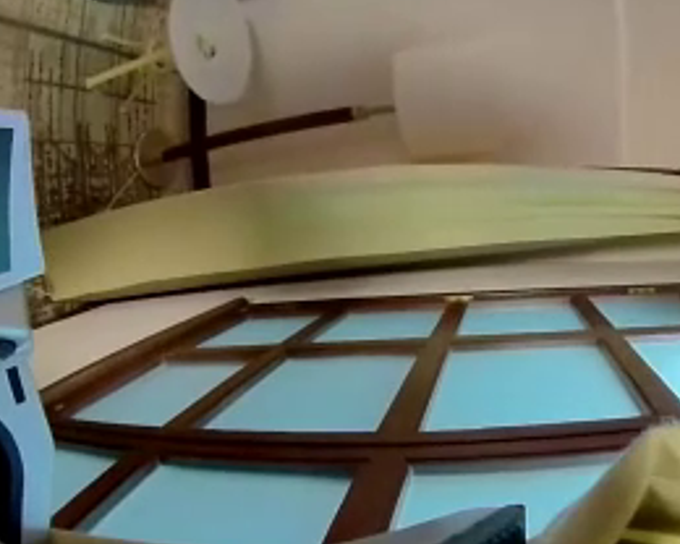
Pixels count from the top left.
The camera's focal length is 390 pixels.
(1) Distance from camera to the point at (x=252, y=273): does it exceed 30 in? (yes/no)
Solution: Yes.
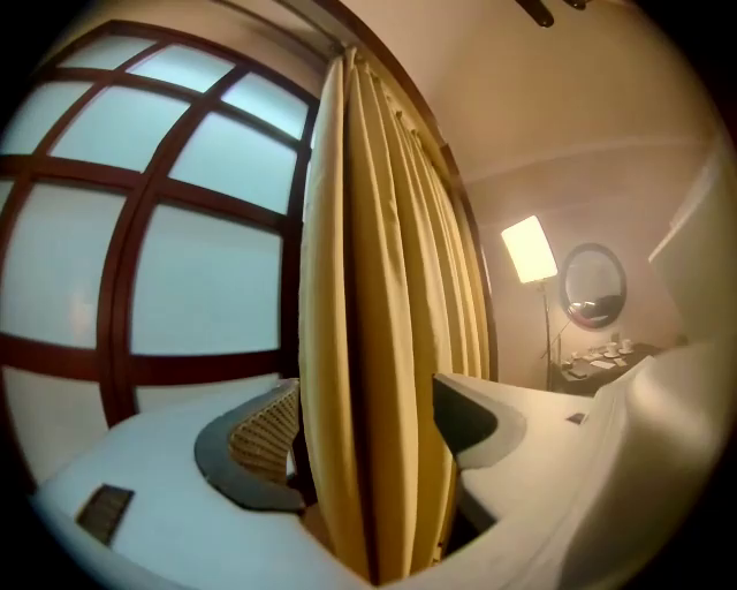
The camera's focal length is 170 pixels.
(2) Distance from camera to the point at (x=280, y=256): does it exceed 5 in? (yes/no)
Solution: Yes.
